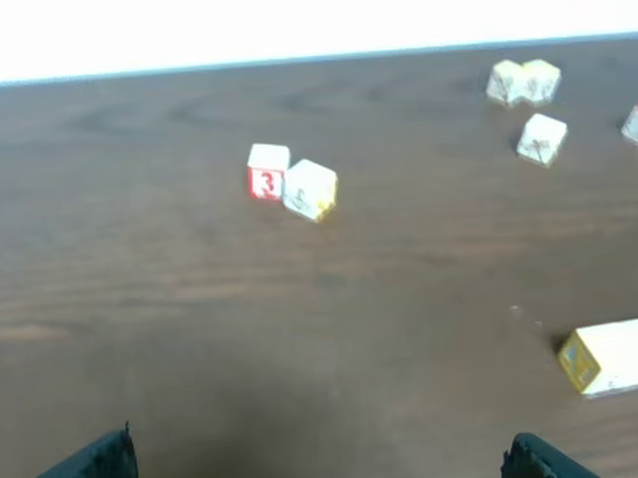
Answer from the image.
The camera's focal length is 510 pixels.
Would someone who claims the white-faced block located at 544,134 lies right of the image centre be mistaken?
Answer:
no
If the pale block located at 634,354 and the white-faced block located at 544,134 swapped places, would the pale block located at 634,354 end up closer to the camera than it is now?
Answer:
no
